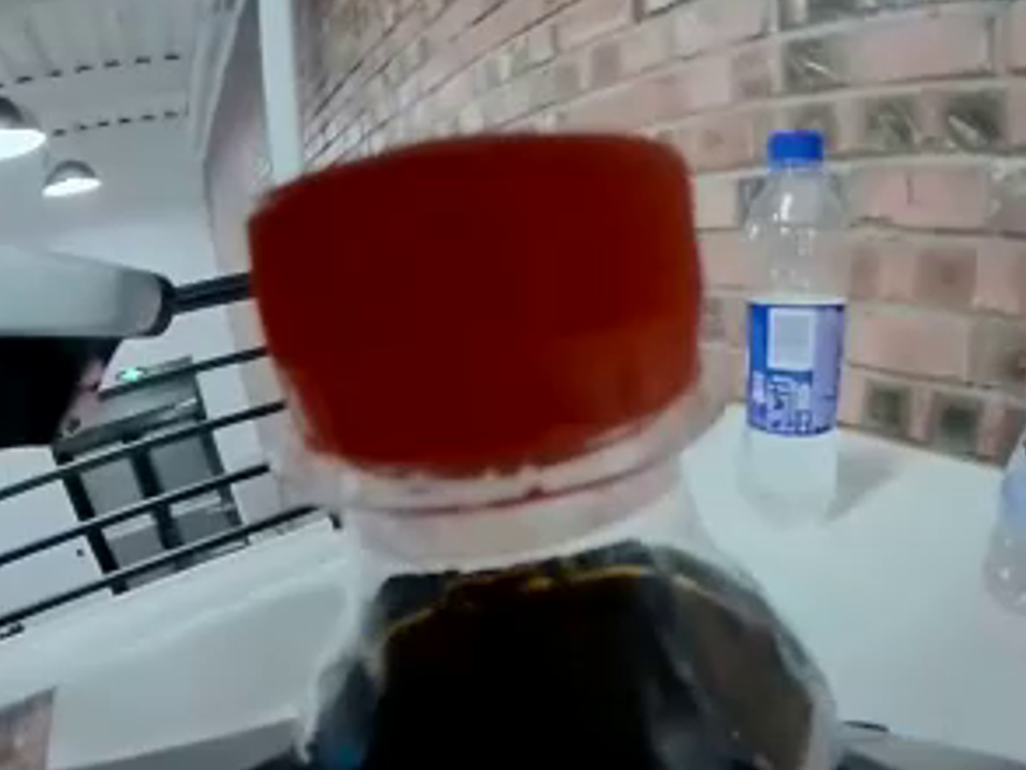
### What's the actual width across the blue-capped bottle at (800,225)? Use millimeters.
54 mm

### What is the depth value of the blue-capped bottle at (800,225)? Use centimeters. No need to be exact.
27 cm

